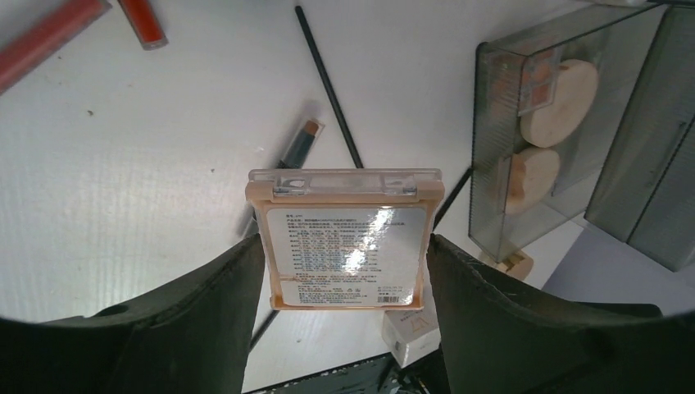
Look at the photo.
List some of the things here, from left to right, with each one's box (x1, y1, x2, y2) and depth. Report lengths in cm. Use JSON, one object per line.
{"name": "clear plastic box", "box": [246, 169, 444, 309], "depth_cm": 13.4}
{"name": "thin black stick", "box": [295, 6, 364, 168], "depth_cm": 28.1}
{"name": "clear plastic box", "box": [470, 5, 665, 261], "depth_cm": 33.7}
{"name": "beige makeup sponge", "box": [505, 147, 560, 215], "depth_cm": 40.0}
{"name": "beige makeup sponge", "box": [520, 59, 598, 148], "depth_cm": 34.7}

